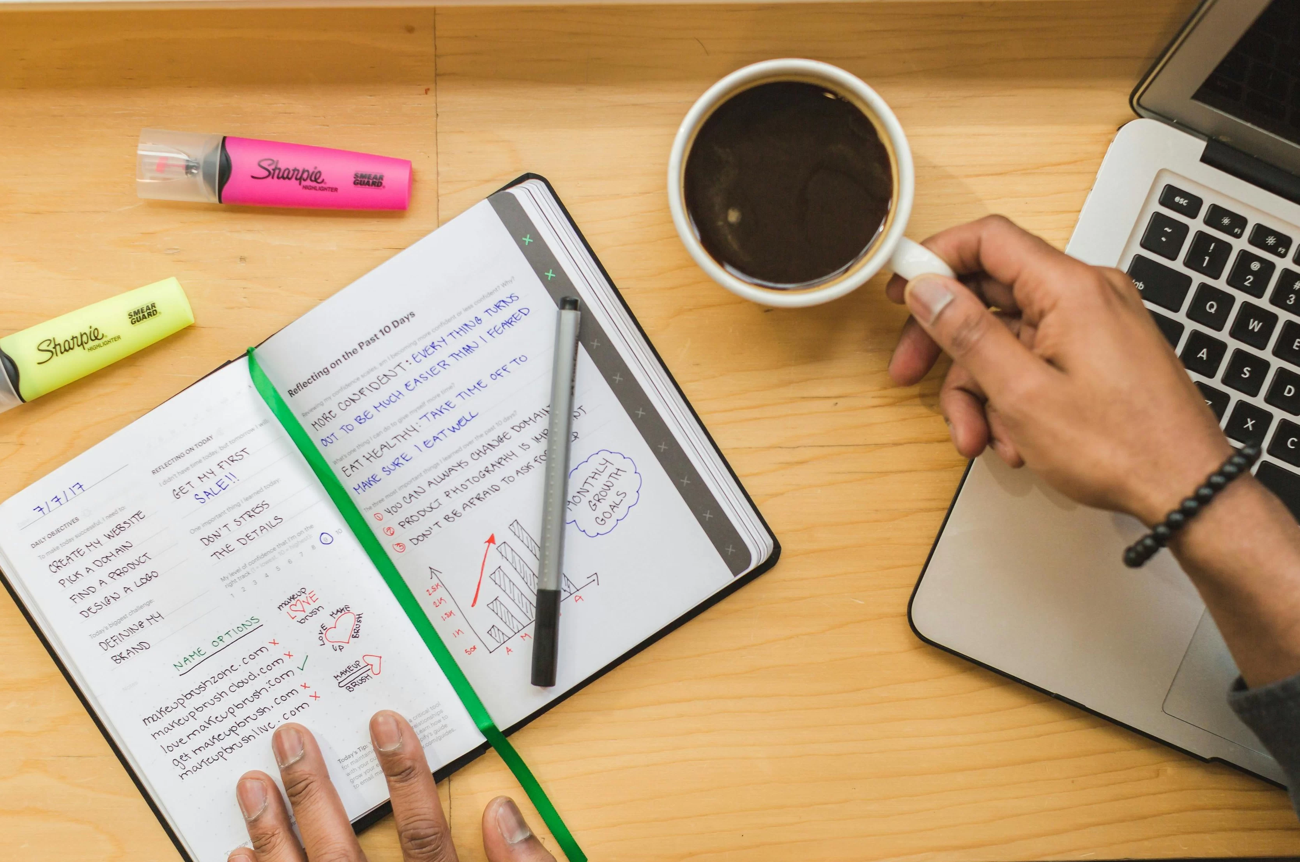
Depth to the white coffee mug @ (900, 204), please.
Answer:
38.1 cm
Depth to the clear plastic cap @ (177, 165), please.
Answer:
43.2 cm
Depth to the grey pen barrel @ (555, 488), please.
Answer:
43.4 cm
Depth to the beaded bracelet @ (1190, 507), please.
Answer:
37.2 cm
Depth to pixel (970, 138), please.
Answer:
44.8 cm
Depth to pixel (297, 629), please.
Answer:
43.9 cm
